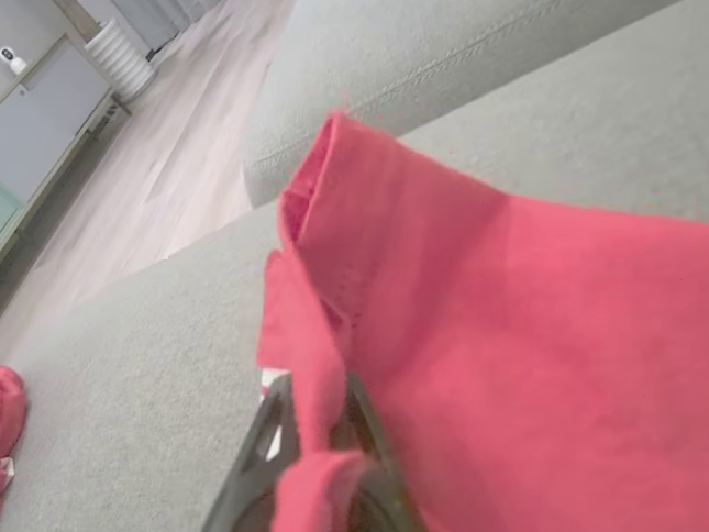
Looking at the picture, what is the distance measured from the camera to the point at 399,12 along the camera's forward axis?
0.524 m

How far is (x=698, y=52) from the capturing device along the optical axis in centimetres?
23.4

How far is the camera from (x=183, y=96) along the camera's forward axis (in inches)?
101.31

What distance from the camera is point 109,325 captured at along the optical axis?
16.01 inches

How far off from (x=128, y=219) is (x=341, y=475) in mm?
1953

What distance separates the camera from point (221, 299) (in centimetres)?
31.9

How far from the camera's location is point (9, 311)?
2.021 meters

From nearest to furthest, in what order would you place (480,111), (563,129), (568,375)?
(568,375) < (563,129) < (480,111)

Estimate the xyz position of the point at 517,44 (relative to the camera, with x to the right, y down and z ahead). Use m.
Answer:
(0.123, -0.167, 0.453)

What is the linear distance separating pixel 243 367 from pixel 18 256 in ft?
9.010

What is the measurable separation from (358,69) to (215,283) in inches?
10.88

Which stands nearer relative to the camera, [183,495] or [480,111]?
[183,495]

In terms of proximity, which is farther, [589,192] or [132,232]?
[132,232]

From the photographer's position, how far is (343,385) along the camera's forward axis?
9.2cm

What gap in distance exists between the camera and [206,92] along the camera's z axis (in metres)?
2.343

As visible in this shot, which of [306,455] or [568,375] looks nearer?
[306,455]

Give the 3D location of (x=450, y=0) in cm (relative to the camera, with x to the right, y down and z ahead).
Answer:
(7.8, -21.8, 49.1)

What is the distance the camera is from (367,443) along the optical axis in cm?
8.4

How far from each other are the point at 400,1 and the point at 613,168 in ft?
1.269

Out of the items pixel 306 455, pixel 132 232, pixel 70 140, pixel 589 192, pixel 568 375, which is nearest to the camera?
pixel 306 455

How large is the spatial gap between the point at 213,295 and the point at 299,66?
0.349 meters

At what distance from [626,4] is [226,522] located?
464mm

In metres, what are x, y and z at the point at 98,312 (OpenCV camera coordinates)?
(-0.218, 0.039, 0.445)
